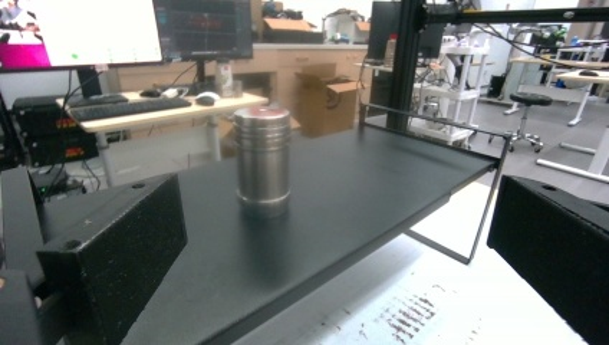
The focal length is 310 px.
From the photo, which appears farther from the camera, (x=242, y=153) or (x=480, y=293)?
(x=480, y=293)

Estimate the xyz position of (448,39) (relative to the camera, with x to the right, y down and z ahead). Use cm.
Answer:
(109.3, -101.7, 235.8)

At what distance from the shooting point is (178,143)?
1.73m

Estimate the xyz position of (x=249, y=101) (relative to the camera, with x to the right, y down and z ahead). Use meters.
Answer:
(-0.266, -0.342, 1.485)

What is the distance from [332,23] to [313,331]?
369.7 centimetres

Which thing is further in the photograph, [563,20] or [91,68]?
[91,68]

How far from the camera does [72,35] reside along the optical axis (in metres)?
1.24

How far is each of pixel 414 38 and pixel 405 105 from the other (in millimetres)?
295

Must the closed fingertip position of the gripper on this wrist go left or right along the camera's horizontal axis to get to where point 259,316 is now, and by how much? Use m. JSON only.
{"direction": "left", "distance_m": 0.034}

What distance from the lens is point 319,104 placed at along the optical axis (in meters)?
2.81

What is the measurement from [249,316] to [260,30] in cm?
298.3

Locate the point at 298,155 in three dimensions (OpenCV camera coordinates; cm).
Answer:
(-0.8, -2.0, 36.9)

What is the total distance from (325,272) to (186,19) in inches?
66.68

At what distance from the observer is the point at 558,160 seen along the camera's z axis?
2.66 m

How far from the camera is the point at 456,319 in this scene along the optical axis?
33.9 cm

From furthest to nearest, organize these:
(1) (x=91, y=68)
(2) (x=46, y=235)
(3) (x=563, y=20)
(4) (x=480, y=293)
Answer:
(1) (x=91, y=68) → (3) (x=563, y=20) → (4) (x=480, y=293) → (2) (x=46, y=235)

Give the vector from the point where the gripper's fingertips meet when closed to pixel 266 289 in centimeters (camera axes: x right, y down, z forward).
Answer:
(-3.1, 5.8, 6.1)

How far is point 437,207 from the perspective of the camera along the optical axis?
0.933 ft

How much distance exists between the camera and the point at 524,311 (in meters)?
0.35

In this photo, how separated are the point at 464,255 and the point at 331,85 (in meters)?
2.51

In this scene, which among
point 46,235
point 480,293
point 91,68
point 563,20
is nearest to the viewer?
point 46,235

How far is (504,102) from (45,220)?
5.56 m

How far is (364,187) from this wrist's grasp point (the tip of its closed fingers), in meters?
0.19

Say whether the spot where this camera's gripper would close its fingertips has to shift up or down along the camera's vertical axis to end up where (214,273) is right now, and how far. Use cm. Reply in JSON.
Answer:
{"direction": "down", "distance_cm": 5.2}

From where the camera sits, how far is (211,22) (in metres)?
1.62

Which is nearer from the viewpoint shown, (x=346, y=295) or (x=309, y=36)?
(x=346, y=295)

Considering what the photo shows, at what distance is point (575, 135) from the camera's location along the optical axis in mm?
3322
